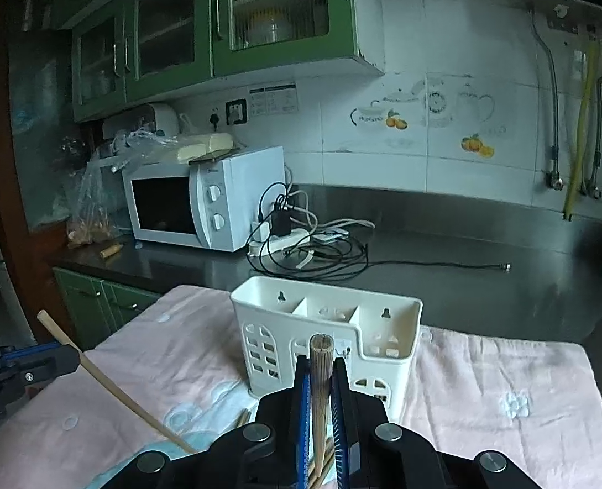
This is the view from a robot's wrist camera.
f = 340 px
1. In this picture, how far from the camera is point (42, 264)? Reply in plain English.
The depth at point (42, 264) is 40.3 inches.
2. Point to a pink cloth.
(509, 391)
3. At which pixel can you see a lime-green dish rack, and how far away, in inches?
This image doesn't seem to have a lime-green dish rack in it.
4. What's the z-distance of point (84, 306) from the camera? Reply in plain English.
Seen from the camera, point (84, 306) lies at a depth of 40.3 inches.
